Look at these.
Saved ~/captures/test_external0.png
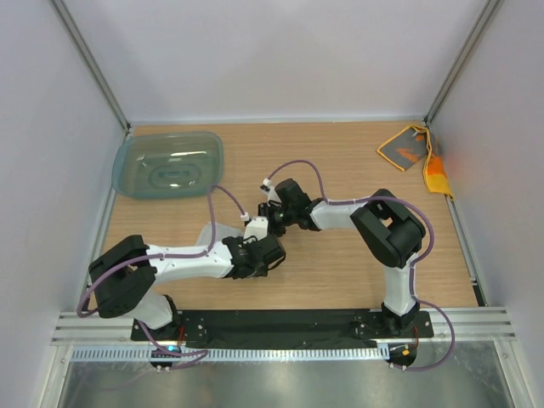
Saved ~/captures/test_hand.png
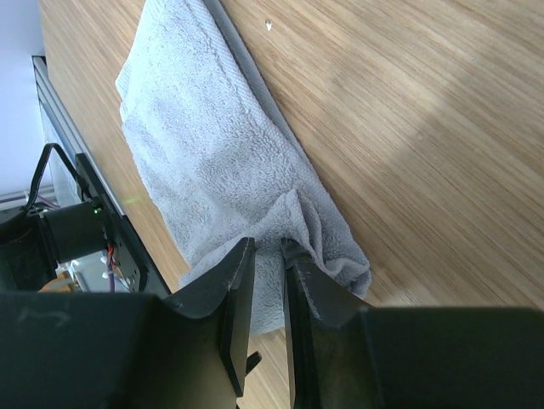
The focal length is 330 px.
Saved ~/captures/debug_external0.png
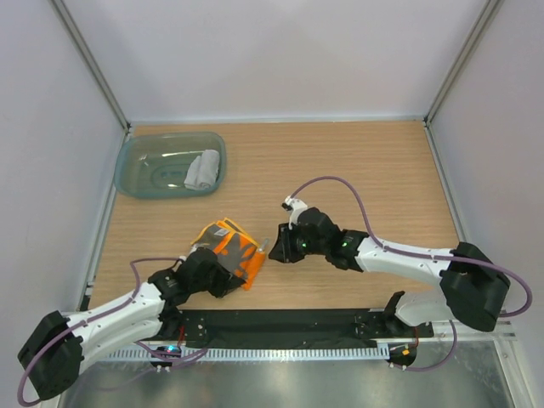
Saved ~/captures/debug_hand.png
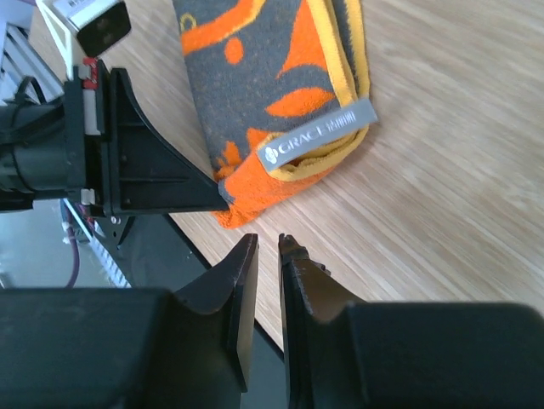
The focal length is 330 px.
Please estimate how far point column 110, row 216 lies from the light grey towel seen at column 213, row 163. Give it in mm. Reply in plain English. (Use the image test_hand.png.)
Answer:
The estimated distance from the light grey towel seen at column 213, row 163 to point column 110, row 216 is 270mm.
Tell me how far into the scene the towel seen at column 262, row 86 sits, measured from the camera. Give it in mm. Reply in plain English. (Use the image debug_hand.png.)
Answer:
The picture puts the towel seen at column 262, row 86 at a depth of 240mm.
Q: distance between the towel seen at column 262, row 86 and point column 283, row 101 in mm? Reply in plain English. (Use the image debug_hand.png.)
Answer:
The towel seen at column 262, row 86 and point column 283, row 101 sit about 24mm from each other.
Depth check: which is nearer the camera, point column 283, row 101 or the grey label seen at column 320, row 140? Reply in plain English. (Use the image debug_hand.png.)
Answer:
Of point column 283, row 101 and the grey label seen at column 320, row 140, the camera is closer to the grey label seen at column 320, row 140.
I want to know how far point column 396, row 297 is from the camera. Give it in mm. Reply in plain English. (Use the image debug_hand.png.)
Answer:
Point column 396, row 297 appears at a camera distance of 207mm.
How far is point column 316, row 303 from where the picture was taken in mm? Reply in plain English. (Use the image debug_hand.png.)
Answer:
The distance from the camera to point column 316, row 303 is 75mm.
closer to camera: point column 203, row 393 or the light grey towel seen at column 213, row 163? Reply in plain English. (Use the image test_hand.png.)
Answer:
Of point column 203, row 393 and the light grey towel seen at column 213, row 163, the lower depth value goes to point column 203, row 393.
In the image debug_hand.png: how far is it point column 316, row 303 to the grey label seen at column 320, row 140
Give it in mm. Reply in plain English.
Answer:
Point column 316, row 303 and the grey label seen at column 320, row 140 sit about 119mm from each other.
